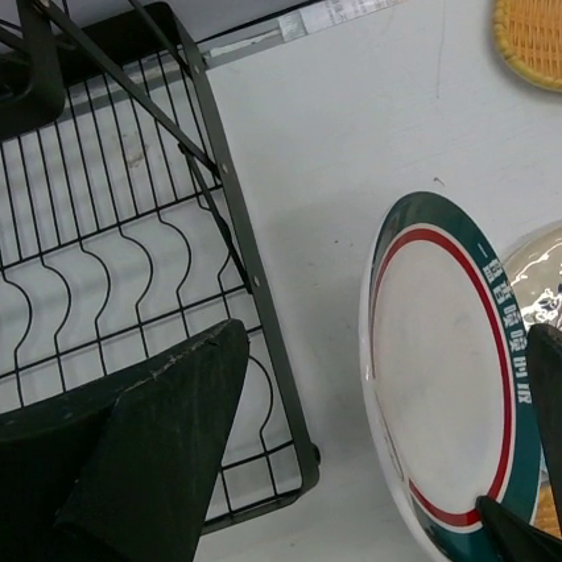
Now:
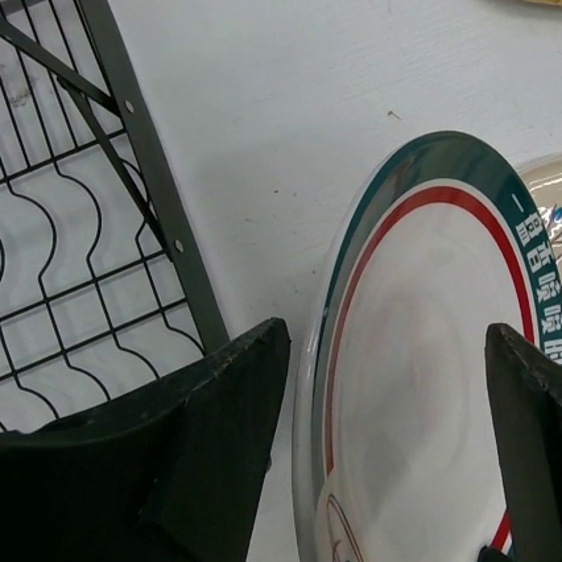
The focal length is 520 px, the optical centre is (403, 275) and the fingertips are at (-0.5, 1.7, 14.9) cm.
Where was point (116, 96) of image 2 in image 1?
[217, 160]
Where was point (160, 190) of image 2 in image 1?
[243, 236]
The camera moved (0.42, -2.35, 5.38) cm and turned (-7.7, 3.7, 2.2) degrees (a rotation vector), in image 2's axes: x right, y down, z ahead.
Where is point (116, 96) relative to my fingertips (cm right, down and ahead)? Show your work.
Match in image 1: (217, 160)
Lens distortion: small
With the camera's turn undone = (217, 160) rotated by (7.7, -3.7, -2.2) degrees = (164, 88)
Disparity in x = 164 - 116 = 48 px
Pixels from centre = 164 - 403 = -239 px
Depth = (focal length · move right - pixels from centre · move ahead) / disparity = (520 · 0.42 - (-239) · 5.38) / 48 = (218.4 - (-1285.82)) / 48 = 1504.22 / 48 = 31.3 cm
Right of the camera ≈ -17.5 cm
Down from the camera ≈ -10.8 cm
From the fingertips = (right, down, depth) - fingertips = (-17.5, -10.8, 31.3) - (-0.5, 1.7, 14.9) = (-17.0, -12.5, 16.4) cm
Is that point where the fingertips would close? no
